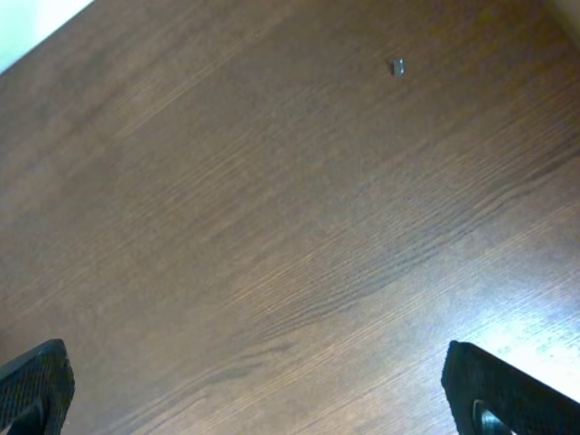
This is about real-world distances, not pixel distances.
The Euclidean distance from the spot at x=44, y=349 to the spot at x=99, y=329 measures 0.36 meters.
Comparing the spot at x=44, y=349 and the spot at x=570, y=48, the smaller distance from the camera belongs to the spot at x=44, y=349.
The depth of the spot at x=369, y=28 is 0.39 meters.
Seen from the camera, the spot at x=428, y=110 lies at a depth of 0.38 meters.
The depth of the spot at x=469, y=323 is 0.37 meters.
